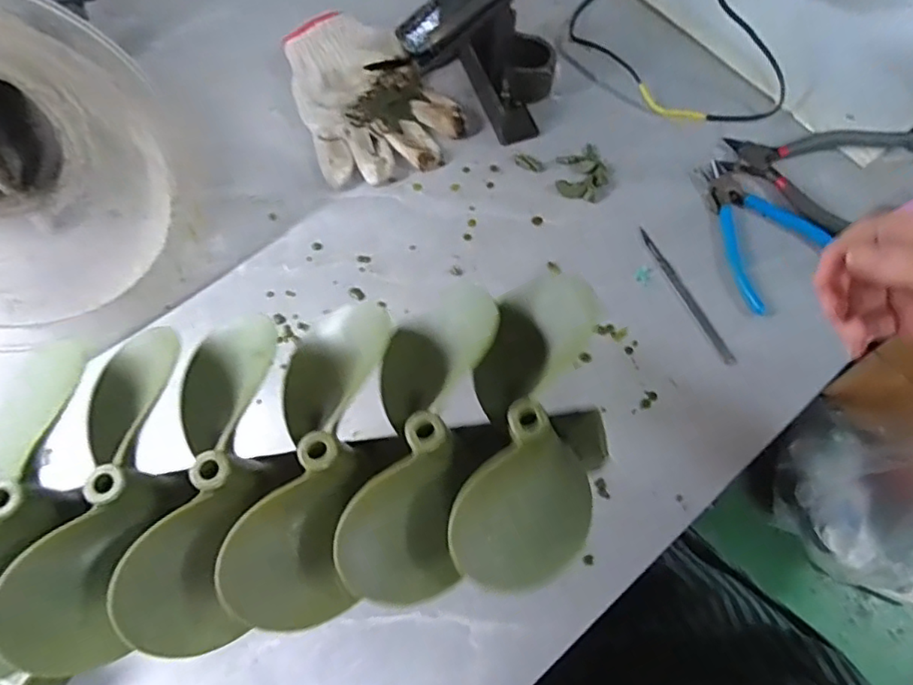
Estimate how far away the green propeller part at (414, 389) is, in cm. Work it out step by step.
Opposite edges: (452, 295), (402, 607)
Actual span parallel to the image plane ≈ 16.2 cm
Span in the image = √((452 − 402)² + (607 − 295)²) = 316 px
Focal length ≈ 590 px
Distance = focal length × actual span / span in the image = 590 × 16.2 / 316 = 30.2 cm
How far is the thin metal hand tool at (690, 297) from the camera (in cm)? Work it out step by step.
Opposite edges: (639, 228), (733, 365)
Actual span parallel to the image plane ≈ 13.6 cm
Span in the image = √((733 − 639)² + (365 − 228)²) = 166 px
Distance = focal length × actual span / span in the image = 590 × 13.6 / 166 = 48.3 cm
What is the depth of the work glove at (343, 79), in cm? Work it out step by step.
Opposite edges: (326, 12), (392, 181)
Actual span parallel to the image plane ≈ 16.6 cm
Span in the image = √((392 − 326)² + (181 − 12)²) = 181 px
Distance = focal length × actual span / span in the image = 590 × 16.6 / 181 = 54.1 cm
